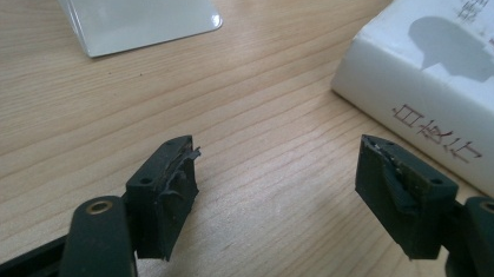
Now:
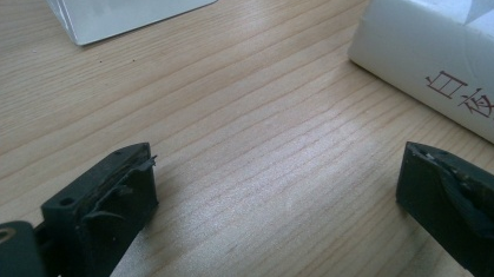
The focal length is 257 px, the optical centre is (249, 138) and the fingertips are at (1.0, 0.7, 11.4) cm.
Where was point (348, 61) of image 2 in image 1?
[330, 91]
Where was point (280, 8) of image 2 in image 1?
[273, 40]
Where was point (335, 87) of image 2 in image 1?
[319, 112]
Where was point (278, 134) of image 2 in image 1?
[269, 148]
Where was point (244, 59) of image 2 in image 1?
[241, 81]
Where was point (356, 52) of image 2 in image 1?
[337, 84]
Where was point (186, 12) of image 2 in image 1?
[191, 36]
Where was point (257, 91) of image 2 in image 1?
[252, 110]
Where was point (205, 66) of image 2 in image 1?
[207, 85]
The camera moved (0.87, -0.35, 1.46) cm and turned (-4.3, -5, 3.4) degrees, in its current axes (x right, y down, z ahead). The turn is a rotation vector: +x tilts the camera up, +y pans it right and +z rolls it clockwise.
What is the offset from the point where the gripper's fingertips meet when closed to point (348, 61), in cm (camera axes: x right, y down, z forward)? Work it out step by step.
In image 1: (330, 91)
Lens distortion: small
Corrected for the turn = (330, 91) rotated by (4.3, 5, -3.4) degrees = (353, 63)
Disparity in x = 353 - 348 = 5 px, too small to triangulate
Depth ≈ 12.8 cm
Right of the camera = (x - centre x) × depth / focal length = (348 - 249) × 12.8 / 257 = 4.9 cm
Down from the camera = (y - centre y) × depth / focal length = (61 - 138) × 12.8 / 257 = -3.8 cm
From the fingertips = (right, down, depth) - fingertips = (4.9, -3.8, 12.8) - (1.0, 0.7, 11.4) = (3.9, -4.5, 1.4) cm
Would the fingertips close on that exact spot? no
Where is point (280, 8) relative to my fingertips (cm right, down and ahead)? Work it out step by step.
In image 1: (273, 40)
Lens distortion: small, but the point shifts too little to triangulate reliably
Depth ≈ 14.6 cm
Right of the camera = (x - centre x) × depth / focal length = (280 - 249) × 14.6 / 257 = 1.8 cm
Down from the camera = (y - centre y) × depth / focal length = (8 - 138) × 14.6 / 257 = -7.4 cm
From the fingertips = (right, down, depth) - fingertips = (1.8, -7.4, 14.6) - (1.0, 0.7, 11.4) = (0.8, -8.1, 3.2) cm
Would the fingertips close on that exact spot? no
